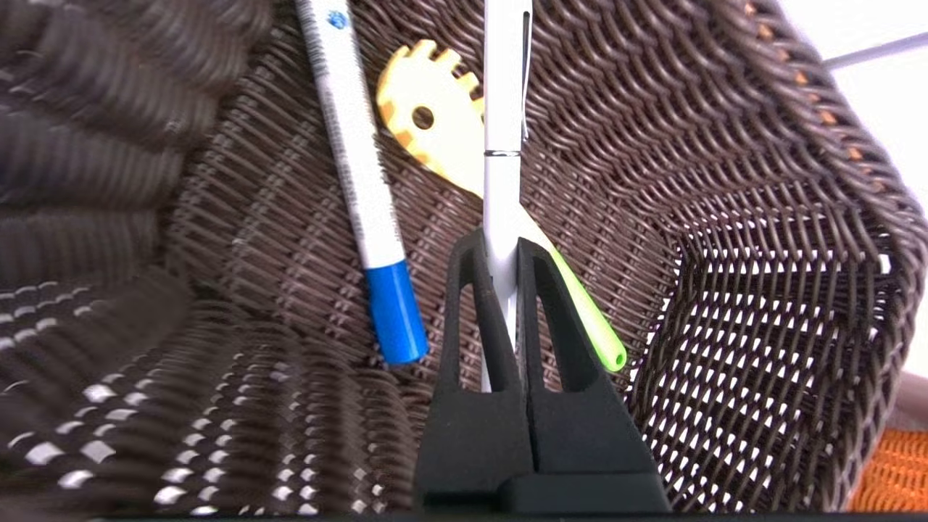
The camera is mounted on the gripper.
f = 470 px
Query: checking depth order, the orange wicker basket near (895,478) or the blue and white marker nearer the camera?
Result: the blue and white marker
